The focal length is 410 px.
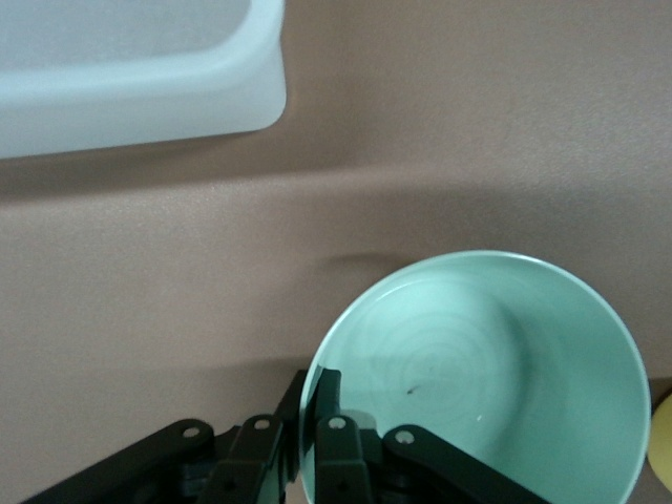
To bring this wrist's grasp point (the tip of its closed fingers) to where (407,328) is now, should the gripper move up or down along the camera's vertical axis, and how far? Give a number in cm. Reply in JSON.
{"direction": "up", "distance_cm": 3.4}

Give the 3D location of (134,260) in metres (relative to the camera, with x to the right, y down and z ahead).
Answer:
(-0.083, 0.002, 0.164)

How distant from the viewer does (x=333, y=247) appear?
0.545ft

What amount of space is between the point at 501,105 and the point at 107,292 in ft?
0.58

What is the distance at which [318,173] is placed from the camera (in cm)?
16.2

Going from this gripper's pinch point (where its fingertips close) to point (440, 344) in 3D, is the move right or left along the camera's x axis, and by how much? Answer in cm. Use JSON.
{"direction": "right", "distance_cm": 5.1}

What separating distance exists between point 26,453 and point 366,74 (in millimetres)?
213

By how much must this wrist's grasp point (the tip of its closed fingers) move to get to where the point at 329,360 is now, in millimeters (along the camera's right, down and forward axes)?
(6, -21, -3)

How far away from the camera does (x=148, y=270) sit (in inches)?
6.49

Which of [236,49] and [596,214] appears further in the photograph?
[596,214]

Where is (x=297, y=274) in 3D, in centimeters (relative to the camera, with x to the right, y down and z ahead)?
(-1.7, 0.7, 16.7)

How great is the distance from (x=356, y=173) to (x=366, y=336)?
6.5 cm

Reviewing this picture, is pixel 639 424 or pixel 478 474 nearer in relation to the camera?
pixel 478 474

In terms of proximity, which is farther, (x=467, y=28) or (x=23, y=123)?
(x=467, y=28)

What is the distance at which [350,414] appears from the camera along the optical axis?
166mm

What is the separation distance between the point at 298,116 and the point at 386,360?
104 mm

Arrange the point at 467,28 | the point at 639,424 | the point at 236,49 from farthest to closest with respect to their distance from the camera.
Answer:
the point at 467,28
the point at 639,424
the point at 236,49

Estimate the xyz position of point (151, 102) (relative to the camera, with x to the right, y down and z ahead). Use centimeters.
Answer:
(-4.1, -3.4, 8.8)

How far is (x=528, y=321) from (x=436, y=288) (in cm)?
3.7

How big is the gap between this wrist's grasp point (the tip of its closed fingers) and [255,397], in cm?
2.8

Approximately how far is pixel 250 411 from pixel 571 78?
0.19m

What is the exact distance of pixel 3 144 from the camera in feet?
0.48

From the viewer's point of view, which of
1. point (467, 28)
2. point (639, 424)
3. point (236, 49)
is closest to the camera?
point (236, 49)

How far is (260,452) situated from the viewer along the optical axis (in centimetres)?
10.0

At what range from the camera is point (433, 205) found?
0.17 m

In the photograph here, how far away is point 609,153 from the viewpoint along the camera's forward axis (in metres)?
0.16

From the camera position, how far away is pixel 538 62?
0.16 meters
